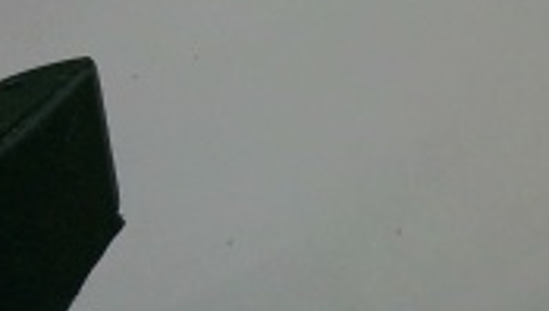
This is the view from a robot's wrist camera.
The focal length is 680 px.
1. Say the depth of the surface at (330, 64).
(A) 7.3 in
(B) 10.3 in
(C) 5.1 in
(B)
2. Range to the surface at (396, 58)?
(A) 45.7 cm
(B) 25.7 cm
(B)
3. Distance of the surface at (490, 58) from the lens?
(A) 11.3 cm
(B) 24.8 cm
(B)
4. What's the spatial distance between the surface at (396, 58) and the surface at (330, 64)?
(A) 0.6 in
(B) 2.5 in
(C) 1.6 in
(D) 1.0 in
(D)
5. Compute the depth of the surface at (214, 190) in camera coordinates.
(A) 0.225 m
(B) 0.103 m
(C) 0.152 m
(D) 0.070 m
(A)
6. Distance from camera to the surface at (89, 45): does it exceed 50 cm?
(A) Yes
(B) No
(B)
